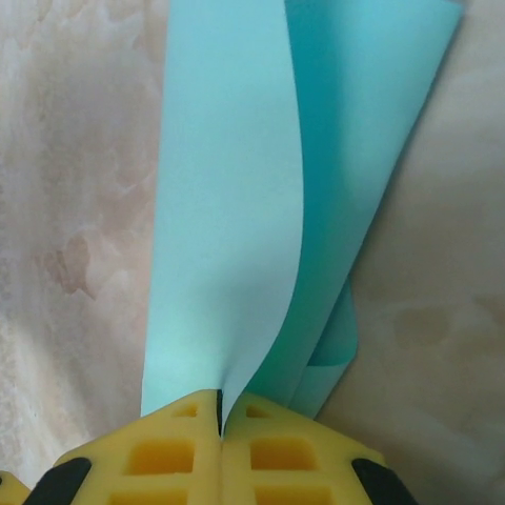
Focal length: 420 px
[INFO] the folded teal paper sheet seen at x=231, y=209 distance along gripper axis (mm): 17
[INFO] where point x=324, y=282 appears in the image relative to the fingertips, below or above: above
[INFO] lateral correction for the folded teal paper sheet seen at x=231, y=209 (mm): right 2
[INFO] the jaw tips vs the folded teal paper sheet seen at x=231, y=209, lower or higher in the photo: lower
